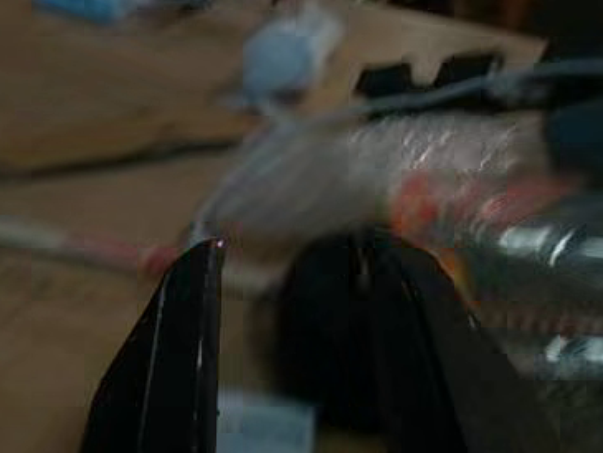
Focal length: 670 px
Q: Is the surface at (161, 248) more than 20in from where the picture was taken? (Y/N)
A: N
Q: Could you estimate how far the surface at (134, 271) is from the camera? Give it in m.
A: 0.266
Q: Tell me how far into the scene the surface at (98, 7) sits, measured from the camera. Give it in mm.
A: 506
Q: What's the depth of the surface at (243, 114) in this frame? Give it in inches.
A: 15.2
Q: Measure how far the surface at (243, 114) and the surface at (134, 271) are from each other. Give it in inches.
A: 5.9
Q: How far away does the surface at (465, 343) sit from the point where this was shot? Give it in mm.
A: 80
